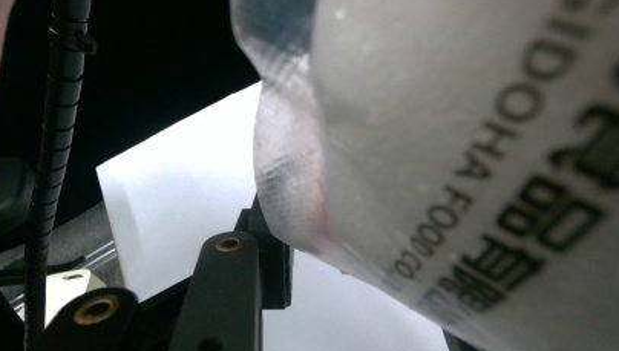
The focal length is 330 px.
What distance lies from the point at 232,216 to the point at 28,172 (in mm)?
165

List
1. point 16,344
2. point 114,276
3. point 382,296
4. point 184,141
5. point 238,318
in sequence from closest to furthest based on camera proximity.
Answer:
point 238,318
point 382,296
point 16,344
point 184,141
point 114,276

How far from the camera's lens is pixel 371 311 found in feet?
0.692

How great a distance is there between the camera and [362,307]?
0.702 ft

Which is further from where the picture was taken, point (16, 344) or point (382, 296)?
point (16, 344)

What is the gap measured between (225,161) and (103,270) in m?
1.088

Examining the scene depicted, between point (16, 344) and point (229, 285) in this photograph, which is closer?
point (229, 285)

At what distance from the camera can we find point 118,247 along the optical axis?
0.301m

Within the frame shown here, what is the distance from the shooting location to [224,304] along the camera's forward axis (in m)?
0.062

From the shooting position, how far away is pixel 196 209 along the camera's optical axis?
0.308m

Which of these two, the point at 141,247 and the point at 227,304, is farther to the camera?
the point at 141,247

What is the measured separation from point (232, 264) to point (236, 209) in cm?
23.0

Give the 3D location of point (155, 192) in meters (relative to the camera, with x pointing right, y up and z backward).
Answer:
(-0.156, -0.017, -0.337)

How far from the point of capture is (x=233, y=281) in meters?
0.068

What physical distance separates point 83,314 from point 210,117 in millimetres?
362

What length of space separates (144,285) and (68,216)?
1184 mm

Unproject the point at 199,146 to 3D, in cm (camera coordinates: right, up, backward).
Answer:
(-12.1, 3.2, -36.9)

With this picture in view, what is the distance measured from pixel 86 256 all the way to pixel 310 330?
1287mm

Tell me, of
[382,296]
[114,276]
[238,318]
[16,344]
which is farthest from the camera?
[114,276]

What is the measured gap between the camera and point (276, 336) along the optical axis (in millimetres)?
215

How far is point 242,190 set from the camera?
30.9cm

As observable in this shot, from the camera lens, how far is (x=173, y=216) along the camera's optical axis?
1.014 feet

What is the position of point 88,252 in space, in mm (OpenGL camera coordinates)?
(-817, -283, -1224)
